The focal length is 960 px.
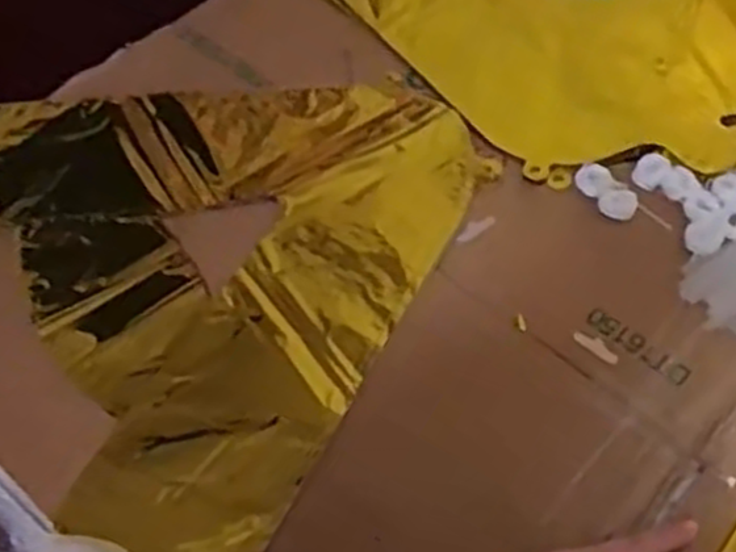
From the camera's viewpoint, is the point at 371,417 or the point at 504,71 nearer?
the point at 371,417

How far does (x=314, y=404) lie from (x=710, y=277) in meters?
0.236

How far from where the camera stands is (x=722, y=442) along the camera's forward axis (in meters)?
0.495

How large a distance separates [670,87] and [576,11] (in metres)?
0.094

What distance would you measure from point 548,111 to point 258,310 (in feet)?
0.764

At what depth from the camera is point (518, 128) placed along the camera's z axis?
0.619 metres

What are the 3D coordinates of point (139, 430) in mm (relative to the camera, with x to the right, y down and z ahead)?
(-125, 84, 523)

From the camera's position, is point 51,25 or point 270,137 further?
point 51,25

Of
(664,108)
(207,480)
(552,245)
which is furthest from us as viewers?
(664,108)

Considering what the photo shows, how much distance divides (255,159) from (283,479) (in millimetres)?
222

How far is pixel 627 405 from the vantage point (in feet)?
1.678

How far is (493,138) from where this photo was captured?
61.3 cm

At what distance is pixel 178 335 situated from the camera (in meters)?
0.558

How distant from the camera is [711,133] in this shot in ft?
2.037

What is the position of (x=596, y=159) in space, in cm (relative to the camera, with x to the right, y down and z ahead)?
(14.3, -7.3, 60.2)

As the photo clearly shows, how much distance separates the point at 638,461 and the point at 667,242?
0.141m

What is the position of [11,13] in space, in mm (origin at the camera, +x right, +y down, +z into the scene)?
(-394, -289, 1076)

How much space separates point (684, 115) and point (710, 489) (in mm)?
263

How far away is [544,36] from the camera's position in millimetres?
675

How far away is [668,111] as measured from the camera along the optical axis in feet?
2.084

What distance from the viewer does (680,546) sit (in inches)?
18.20

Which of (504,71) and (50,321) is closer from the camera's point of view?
(50,321)

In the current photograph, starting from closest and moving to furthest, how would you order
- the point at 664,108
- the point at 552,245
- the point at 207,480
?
the point at 207,480
the point at 552,245
the point at 664,108
